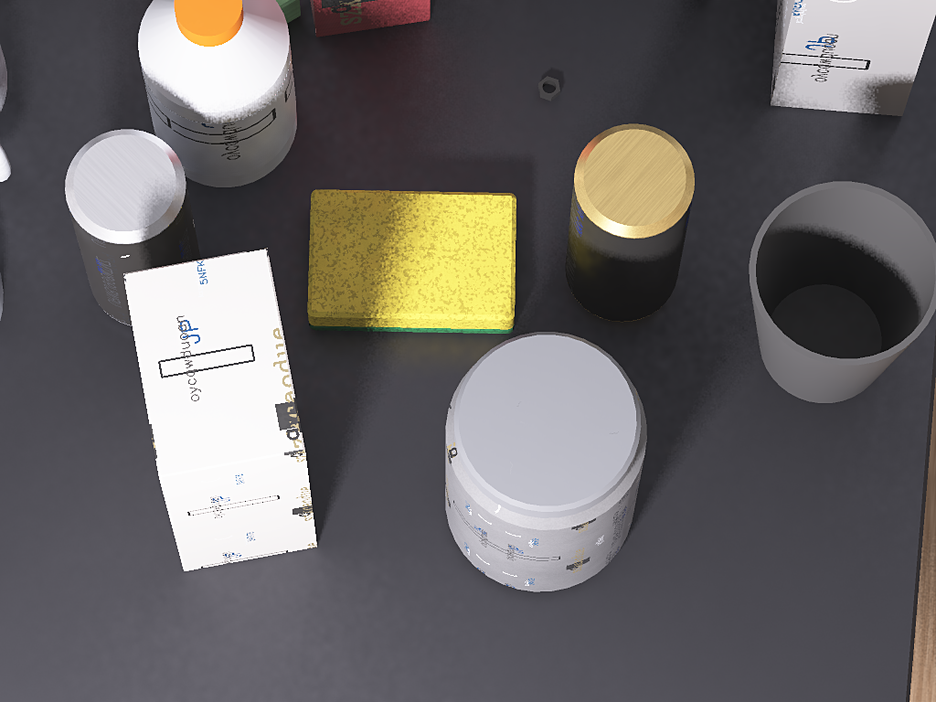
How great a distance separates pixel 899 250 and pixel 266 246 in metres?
0.300

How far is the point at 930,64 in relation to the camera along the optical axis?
189.5 cm

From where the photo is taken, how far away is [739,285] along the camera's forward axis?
6.111 ft

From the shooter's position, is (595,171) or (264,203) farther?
(264,203)

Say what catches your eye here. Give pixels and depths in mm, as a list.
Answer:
- can (128, 212): 1729 mm
- cup (840, 288): 1858 mm

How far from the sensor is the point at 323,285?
1.836 metres

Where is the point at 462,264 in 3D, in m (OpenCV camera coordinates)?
(-0.003, -0.040, 1.839)

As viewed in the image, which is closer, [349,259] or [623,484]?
[623,484]

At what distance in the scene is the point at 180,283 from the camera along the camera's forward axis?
1682 mm

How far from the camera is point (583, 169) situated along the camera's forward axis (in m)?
1.737

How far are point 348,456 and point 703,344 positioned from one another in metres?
0.174

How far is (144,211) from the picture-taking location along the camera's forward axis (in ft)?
5.675

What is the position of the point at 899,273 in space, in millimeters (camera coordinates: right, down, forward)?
(197, -35, 1804)

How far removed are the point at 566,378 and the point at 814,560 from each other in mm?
191

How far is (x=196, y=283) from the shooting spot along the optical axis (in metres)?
1.682

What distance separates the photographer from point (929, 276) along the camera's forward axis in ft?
5.787

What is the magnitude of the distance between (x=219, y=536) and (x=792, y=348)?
0.880 feet
